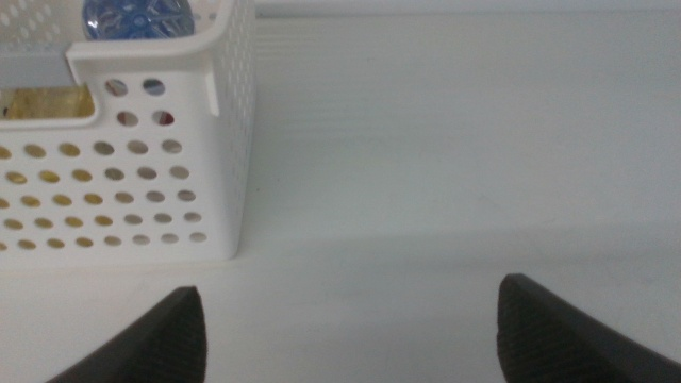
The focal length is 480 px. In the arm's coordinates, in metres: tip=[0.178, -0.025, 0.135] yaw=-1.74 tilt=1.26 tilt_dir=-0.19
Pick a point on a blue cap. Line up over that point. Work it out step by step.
Blue cap: pixel (135, 16)
Going straight down, the gripper lands: below the image
Gap right in the image: about -0.126 m
Gap up in the image: about 0.221 m
Image right, in the arm's axes = (cos(yaw), sin(yaw)) = (cos(-1.74), sin(-1.74)) = (-0.168, -0.986)
Image up, in the arm's axes = (-sin(yaw), cos(yaw)) = (0.986, -0.168)
Move = gap right * image right + gap up * image up = -0.126 * (-0.168, -0.986) + 0.221 * (0.986, -0.168) = (0.239, 0.087) m
New position = tip + move = (0.178, -0.025) + (0.239, 0.087) = (0.417, 0.062) m
Length of the move = sqrt(0.239^2 + 0.087^2) = 0.254 m
Lined up before the move (within 0.02 m)? 0.254 >= 0.02, so no
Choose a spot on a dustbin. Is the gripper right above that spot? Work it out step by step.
Dustbin: pixel (160, 192)
Going straight down, the gripper lands: below the image
Gap right in the image: about -0.090 m
Gap up in the image: about 0.113 m
Image right, in the arm's axes = (cos(yaw), sin(yaw)) = (cos(-1.74), sin(-1.74)) = (-0.168, -0.986)
Image up, in the arm's axes = (-sin(yaw), cos(yaw)) = (0.986, -0.168)
Move = gap right * image right + gap up * image up = -0.090 * (-0.168, -0.986) + 0.113 * (0.986, -0.168) = (0.127, 0.070) m
New position = tip + move = (0.178, -0.025) + (0.127, 0.070) = (0.305, 0.045) m
Length of the move = sqrt(0.127^2 + 0.070^2) = 0.145 m
Lined up (within 0.02 m)? 0.145 >= 0.02, so no
